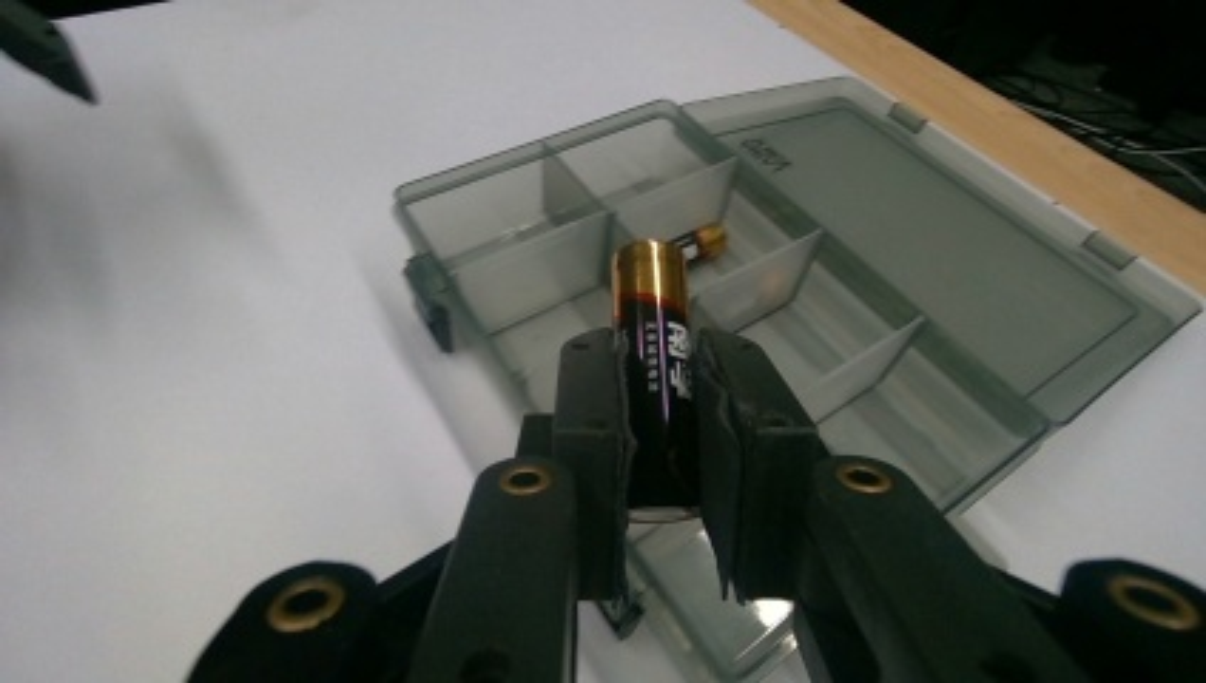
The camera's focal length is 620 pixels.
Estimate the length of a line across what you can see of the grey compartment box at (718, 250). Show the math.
Real size ≈ 30.0 cm
Edges: (423, 179), (1144, 353)
Size in the image = √((1144 - 423)² + (353 - 179)²) = 742 px
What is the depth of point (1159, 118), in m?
1.559
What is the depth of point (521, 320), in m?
0.249
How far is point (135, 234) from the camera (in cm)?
26.6
